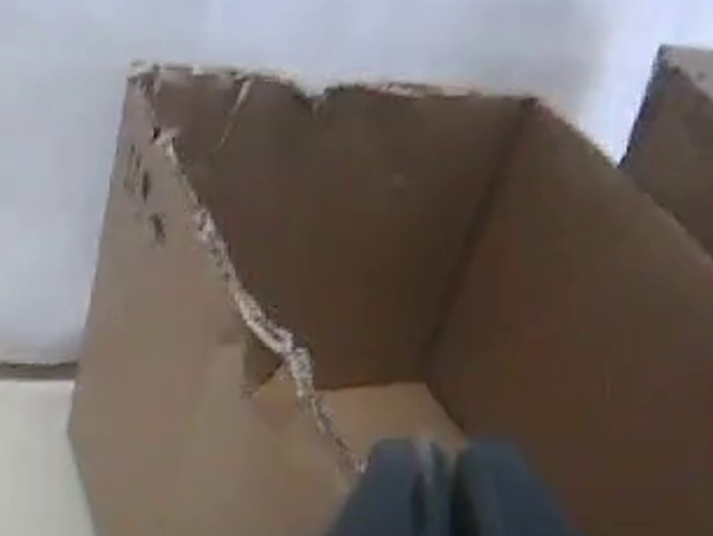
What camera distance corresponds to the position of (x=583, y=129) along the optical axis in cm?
67.4

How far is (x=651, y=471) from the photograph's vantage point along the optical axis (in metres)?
0.524

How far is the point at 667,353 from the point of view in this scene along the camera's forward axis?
1.700ft

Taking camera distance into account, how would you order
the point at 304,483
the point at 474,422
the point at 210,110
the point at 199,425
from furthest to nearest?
1. the point at 474,422
2. the point at 210,110
3. the point at 199,425
4. the point at 304,483

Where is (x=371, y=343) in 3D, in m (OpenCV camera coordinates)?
(0.009, 0.045, 0.679)

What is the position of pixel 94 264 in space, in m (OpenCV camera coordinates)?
(-0.134, -0.002, 0.607)

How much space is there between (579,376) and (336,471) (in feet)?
0.871

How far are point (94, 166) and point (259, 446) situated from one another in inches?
9.37

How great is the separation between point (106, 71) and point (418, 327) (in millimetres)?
243

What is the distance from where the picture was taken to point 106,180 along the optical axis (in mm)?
578

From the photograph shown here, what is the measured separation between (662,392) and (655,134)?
124 millimetres

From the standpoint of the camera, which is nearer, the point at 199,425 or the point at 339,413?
the point at 199,425

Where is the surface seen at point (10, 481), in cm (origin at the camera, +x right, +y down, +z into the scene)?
(-16.2, 10.1, 56.1)

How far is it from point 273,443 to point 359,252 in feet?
0.888

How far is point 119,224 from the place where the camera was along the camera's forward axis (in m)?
0.521

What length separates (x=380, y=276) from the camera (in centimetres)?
65.1

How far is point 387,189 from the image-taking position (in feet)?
2.021

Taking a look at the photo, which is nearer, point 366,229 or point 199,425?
point 199,425

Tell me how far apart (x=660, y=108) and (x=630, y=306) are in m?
0.096

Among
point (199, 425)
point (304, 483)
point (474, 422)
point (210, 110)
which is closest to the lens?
point (304, 483)

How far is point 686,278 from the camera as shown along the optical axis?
0.509 metres

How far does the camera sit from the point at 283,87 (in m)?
0.555

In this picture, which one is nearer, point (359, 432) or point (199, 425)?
point (199, 425)
